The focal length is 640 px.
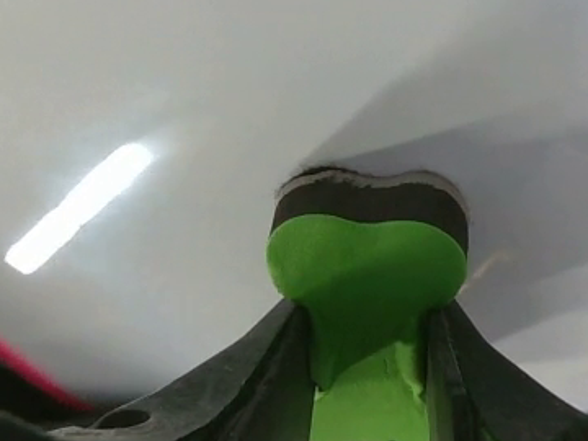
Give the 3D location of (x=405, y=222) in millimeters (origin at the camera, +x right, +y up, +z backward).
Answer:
(19, 0, -108)

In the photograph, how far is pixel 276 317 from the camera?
0.119m

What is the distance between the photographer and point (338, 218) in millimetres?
111

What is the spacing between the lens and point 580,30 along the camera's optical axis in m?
0.115

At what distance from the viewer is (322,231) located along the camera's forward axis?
0.113 metres

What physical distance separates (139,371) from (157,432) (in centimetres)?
15.7

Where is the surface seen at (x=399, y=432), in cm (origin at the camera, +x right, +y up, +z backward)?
(2.4, -4.9, -14.6)

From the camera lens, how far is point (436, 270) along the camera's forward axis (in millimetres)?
112

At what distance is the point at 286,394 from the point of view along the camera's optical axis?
10.2 cm

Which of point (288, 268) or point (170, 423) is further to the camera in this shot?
point (288, 268)

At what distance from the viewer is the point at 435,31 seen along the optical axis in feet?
0.402

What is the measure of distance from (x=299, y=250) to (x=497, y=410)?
52 millimetres

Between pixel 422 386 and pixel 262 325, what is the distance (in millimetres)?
40

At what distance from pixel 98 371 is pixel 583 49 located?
0.593 feet

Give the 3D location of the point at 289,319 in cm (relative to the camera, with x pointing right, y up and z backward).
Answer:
(0.0, -1.8, -11.8)

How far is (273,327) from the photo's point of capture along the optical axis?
11.3cm

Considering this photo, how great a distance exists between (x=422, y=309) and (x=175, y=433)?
2.39 inches

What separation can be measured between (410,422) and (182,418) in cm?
8.1

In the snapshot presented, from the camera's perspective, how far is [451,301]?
0.122 m
